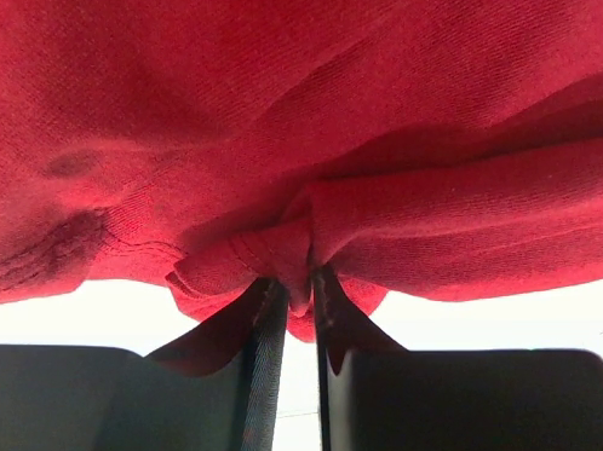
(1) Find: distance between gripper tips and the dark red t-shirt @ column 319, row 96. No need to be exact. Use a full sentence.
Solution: The gap between the jaw tips and the dark red t-shirt @ column 319, row 96 is about 7 centimeters.
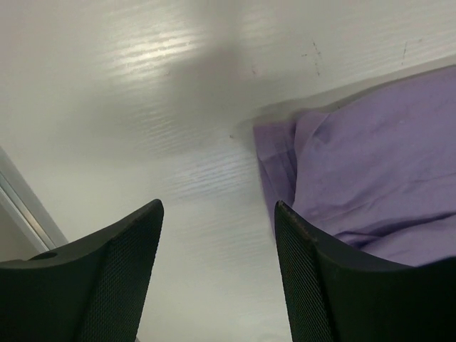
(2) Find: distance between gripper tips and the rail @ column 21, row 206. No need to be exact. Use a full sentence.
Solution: The gap between the jaw tips and the rail @ column 21, row 206 is about 16 centimeters.
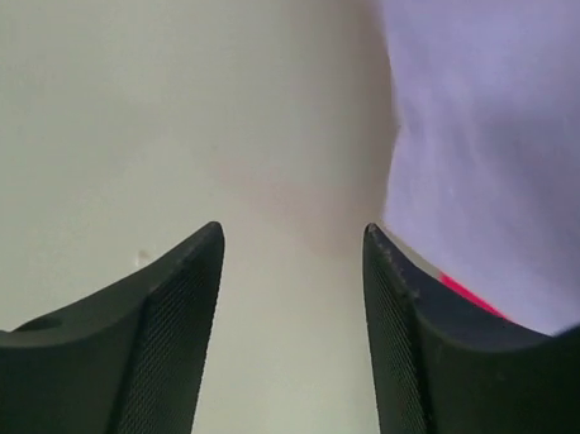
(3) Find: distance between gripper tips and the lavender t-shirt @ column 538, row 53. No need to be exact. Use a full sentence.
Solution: The gap between the jaw tips and the lavender t-shirt @ column 538, row 53 is about 11 centimeters.
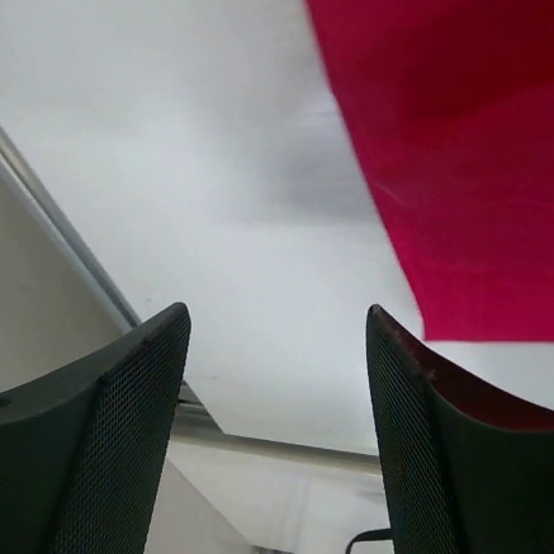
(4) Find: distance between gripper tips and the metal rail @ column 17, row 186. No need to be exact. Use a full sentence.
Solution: The gap between the jaw tips and the metal rail @ column 17, row 186 is about 16 centimeters.
